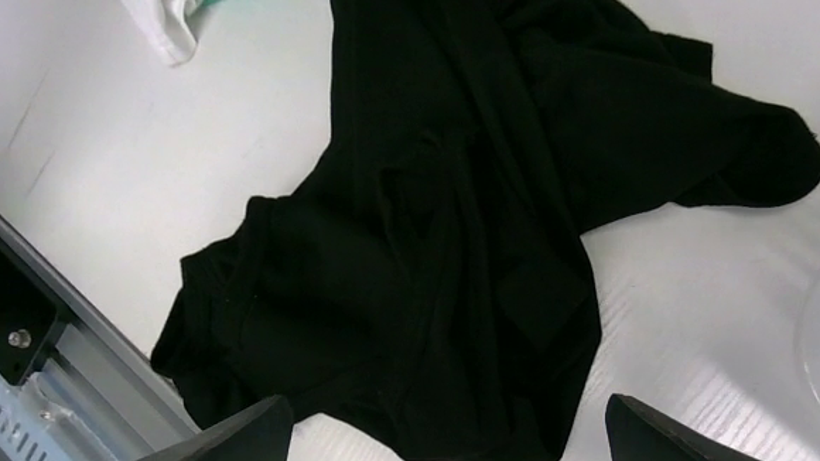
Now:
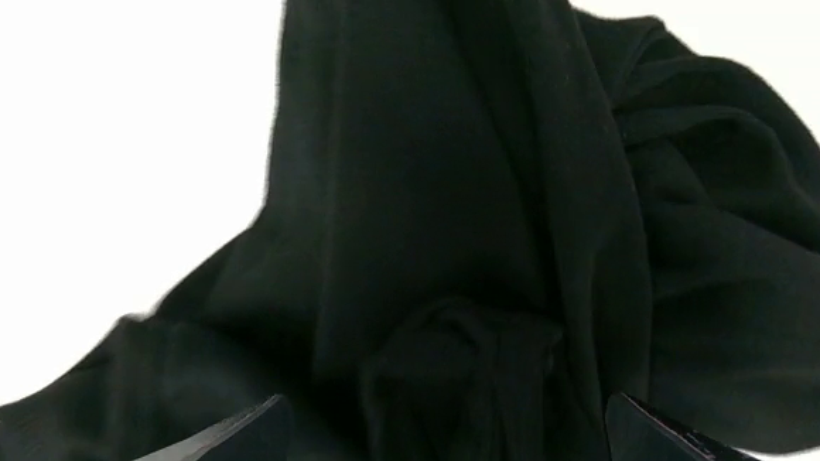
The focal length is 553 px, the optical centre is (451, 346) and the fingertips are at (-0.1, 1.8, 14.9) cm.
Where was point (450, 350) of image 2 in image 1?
[420, 150]
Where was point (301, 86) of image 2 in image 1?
[344, 55]
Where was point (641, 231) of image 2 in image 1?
[513, 61]
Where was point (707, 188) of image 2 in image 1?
[558, 42]
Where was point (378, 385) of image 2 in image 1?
[383, 181]
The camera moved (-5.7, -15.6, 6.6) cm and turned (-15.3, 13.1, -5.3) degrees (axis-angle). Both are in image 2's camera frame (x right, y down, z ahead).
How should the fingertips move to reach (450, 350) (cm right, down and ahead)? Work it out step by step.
Same point in image 1: (420, 150)
Lens distortion: small
With the camera's turn undone = (420, 150) rotated by (15.3, -13.1, 5.3) degrees = (304, -61)
Parallax in y = -61 - 350 = -411 px
Pixels from centre = -61 - 346 = -407 px
Depth = (focal length * move down - pixels from centre * move ahead) / parallax = (553 * (-15.6) - (-407) * 6.6) / (-411) = (-8626.8 - (-2686.2)) / (-411) = -5940.6 / (-411) = 14.5 cm
Right of the camera = (x - centre x) * depth / focal length = (450 - 451) * 14.5 / 553 = 0.0 cm
Down from the camera = (y - centre y) * depth / focal length = (350 - 346) * 14.5 / 553 = 0.1 cm
From the fingertips = (right, down, depth) - fingertips = (0.0, 0.1, 14.5) - (-0.1, 1.8, 14.9) = (0.1, -1.7, -0.4) cm
If I closed now, would that point be between the fingertips? maybe
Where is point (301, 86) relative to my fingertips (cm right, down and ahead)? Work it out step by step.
Same point in image 1: (344, 55)
Lens distortion: small
With the camera's turn undone = (344, 55) rotated by (15.3, -13.1, 5.3) degrees = (207, -227)
Parallax in y = -227 - 86 = -313 px
Pixels from centre = -227 - 346 = -573 px
Depth = (focal length * move down - pixels from centre * move ahead) / parallax = (553 * (-15.6) - (-573) * 6.6) / (-313) = (-8626.8 - (-3781.8)) / (-313) = -4845 / (-313) = 15.5 cm
Right of the camera = (x - centre x) * depth / focal length = (301 - 451) * 15.5 / 553 = -4.2 cm
Down from the camera = (y - centre y) * depth / focal length = (86 - 346) * 15.5 / 553 = -7.3 cm
From the fingertips = (right, down, depth) - fingertips = (-4.2, -7.3, 15.5) - (-0.1, 1.8, 14.9) = (-4.1, -9.1, 0.6) cm
If I closed now, would that point be between the fingertips? no
